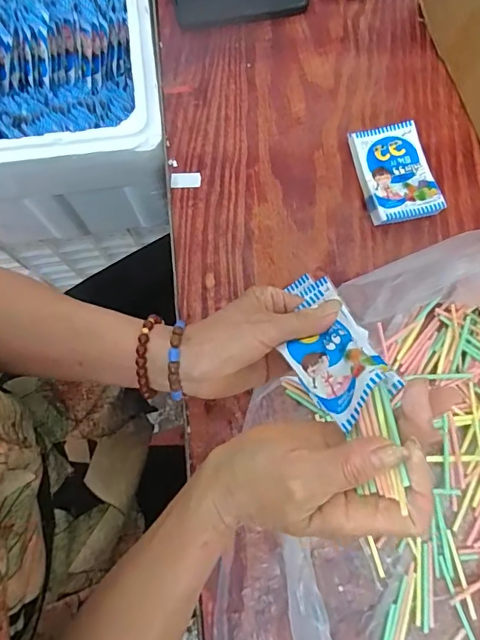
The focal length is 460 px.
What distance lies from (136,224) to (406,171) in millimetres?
391

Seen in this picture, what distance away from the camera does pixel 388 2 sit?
1.719ft

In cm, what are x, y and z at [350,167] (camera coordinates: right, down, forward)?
(12.4, -17.5, 48.3)

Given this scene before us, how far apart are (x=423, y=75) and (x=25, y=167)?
1.568 feet

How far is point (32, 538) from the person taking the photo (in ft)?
1.12

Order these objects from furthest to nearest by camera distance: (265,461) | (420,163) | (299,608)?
(420,163) → (299,608) → (265,461)

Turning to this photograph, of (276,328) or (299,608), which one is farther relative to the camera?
(299,608)

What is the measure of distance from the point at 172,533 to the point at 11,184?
0.41 m

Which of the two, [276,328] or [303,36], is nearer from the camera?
[276,328]

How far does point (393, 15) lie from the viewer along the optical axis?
52.0 centimetres

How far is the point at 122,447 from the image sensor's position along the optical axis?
1.619ft

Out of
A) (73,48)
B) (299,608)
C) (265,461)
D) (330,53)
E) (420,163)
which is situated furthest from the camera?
(73,48)

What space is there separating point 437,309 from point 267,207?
0.659 ft

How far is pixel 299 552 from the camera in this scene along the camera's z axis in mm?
415

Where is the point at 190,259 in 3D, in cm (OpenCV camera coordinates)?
(-5.0, -6.8, 46.8)

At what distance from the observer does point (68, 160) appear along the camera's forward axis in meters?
0.47

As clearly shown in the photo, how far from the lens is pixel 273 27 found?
515mm

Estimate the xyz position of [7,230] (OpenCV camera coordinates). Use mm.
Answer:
(-325, -133, 628)

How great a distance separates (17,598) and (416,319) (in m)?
0.38

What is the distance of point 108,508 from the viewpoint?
0.45 m

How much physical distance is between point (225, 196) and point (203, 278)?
96 mm

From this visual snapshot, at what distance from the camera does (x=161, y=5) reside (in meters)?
0.51
